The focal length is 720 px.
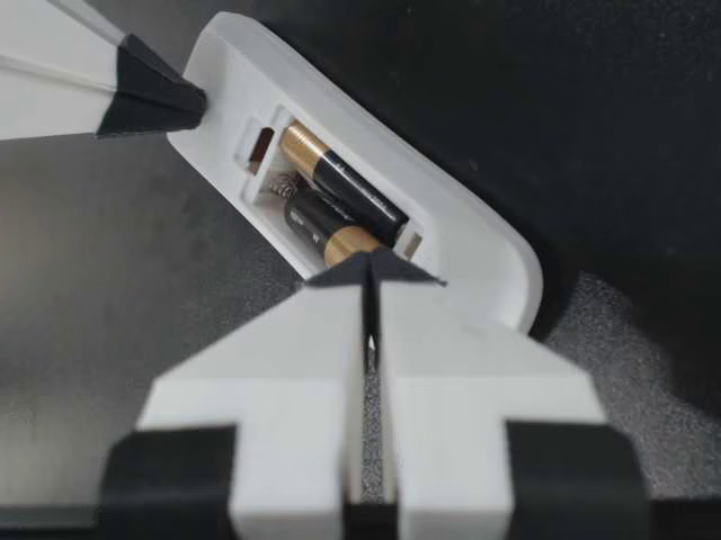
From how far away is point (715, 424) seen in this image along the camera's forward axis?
156mm

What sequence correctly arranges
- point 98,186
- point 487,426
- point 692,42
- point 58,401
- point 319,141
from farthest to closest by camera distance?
point 58,401 > point 98,186 > point 319,141 > point 692,42 > point 487,426

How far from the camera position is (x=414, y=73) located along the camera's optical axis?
0.202m

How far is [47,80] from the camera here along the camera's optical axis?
0.188 meters

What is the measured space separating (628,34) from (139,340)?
8.69 inches

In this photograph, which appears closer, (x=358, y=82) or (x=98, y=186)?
(x=358, y=82)

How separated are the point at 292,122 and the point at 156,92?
0.041 m

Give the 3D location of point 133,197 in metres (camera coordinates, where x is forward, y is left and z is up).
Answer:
(0.297, 0.093, 0.034)

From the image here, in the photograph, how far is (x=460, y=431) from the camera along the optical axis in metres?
0.062

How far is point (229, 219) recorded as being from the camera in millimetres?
258

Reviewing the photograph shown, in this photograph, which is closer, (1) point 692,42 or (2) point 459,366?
(2) point 459,366

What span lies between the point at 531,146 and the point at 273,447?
137mm

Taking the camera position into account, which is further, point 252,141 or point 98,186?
point 98,186

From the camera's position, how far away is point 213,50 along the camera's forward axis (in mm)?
218

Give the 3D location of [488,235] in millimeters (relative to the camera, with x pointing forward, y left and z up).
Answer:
(171, -31, 11)

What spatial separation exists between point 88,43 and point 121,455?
0.159 meters

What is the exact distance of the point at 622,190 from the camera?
0.166 metres

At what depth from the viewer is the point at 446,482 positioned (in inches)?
2.28

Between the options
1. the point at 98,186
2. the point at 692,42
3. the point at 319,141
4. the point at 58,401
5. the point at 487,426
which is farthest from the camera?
the point at 58,401

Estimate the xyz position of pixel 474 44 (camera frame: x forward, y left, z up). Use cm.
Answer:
(18.9, -3.1, 6.2)

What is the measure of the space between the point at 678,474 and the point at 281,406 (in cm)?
12.8

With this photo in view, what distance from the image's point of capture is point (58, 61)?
186mm
